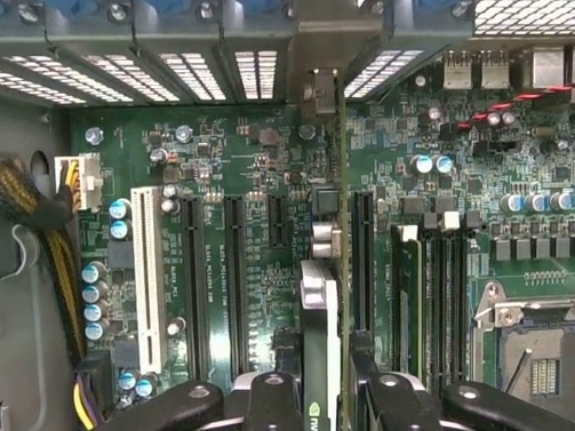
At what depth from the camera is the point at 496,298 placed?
0.746 feet

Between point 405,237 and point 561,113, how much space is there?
105 mm

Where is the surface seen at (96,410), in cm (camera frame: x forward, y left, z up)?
(19.0, 7.9, -8.1)

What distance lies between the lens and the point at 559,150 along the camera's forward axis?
22.0cm

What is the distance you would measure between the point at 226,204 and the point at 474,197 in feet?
0.40

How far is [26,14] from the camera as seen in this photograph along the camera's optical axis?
0.10 metres

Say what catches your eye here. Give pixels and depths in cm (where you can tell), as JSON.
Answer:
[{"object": "empty processor socket", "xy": [540, 346], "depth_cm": 23.0}, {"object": "gpu", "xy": [318, 308]}, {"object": "motherboard", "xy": [230, 249], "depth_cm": 21.7}]

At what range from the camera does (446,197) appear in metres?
0.22

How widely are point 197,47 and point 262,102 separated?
0.10 metres

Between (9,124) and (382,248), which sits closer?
(9,124)

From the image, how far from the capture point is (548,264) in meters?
0.23

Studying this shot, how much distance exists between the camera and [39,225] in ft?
0.51

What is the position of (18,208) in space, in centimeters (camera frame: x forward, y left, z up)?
(14.7, 8.8, 0.2)

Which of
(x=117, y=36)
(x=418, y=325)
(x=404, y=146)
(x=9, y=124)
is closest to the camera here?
(x=117, y=36)

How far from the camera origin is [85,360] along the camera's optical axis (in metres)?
0.21

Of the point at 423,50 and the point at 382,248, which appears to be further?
the point at 382,248

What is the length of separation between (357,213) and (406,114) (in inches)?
2.12

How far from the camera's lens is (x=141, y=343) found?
0.21 metres
